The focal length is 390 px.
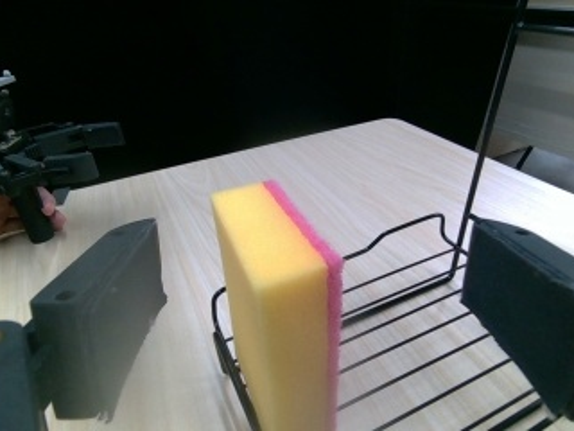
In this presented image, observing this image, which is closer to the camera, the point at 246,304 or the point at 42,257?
the point at 246,304

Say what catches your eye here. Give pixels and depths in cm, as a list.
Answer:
- sponge (275,297): 12.3 cm
- rack (426,304): 29.6 cm

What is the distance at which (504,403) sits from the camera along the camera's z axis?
0.230m

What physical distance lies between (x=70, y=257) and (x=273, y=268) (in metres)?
0.328

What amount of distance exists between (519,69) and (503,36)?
0.282m

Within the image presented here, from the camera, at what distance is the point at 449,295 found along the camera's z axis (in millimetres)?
302

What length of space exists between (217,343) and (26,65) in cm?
67.2

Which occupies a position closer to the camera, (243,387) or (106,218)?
(243,387)

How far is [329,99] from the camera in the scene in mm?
936

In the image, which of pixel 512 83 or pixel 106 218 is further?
pixel 512 83

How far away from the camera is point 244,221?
15.0 centimetres

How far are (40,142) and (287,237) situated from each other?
34.6 cm

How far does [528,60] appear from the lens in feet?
4.193

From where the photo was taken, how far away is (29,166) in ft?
1.033

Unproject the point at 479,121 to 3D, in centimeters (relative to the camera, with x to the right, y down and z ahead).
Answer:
(59.7, -29.2, 121.9)

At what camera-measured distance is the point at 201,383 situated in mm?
253

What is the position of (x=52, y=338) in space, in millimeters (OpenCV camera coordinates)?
(-38, 20, 62)

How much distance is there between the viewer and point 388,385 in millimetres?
244
